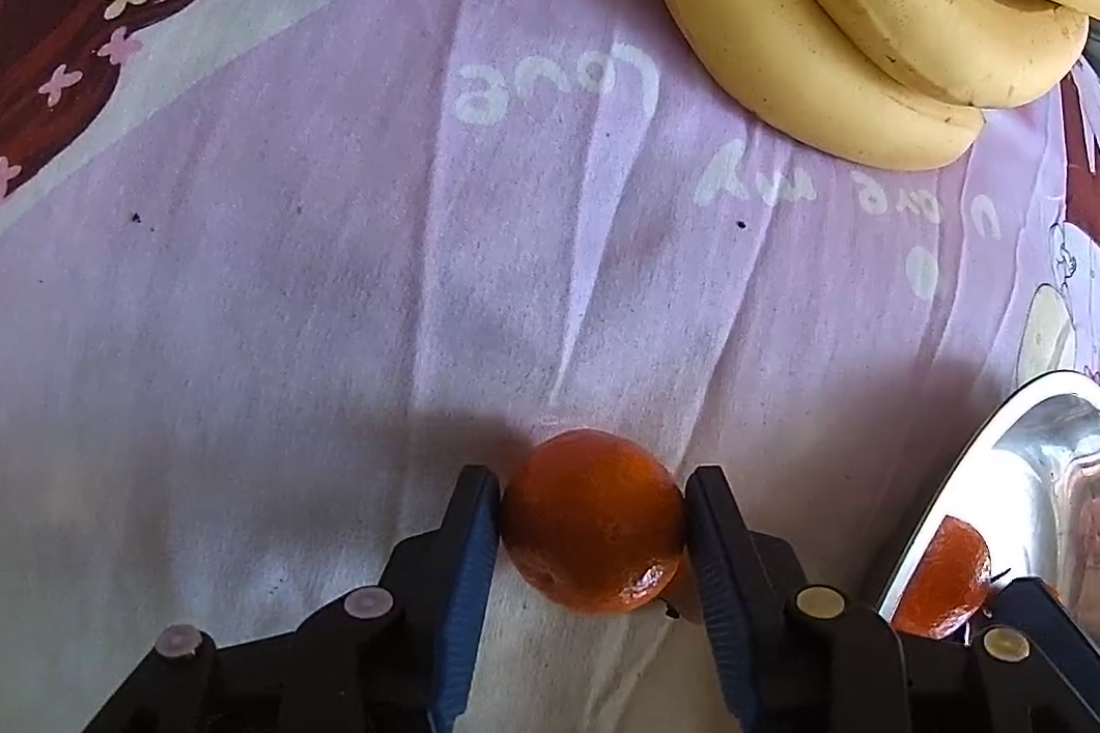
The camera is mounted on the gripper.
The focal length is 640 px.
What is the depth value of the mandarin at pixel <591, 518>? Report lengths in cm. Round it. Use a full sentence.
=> Relative to the camera, the mandarin at pixel <591, 518> sits at a depth of 11 cm.
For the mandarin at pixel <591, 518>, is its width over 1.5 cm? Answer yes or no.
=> yes
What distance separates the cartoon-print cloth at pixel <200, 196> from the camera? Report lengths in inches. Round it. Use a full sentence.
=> The estimated depth of the cartoon-print cloth at pixel <200, 196> from the camera is 4 in.
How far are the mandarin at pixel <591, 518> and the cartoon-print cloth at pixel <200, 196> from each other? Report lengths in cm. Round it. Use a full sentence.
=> The distance separating the mandarin at pixel <591, 518> and the cartoon-print cloth at pixel <200, 196> is roughly 10 cm.
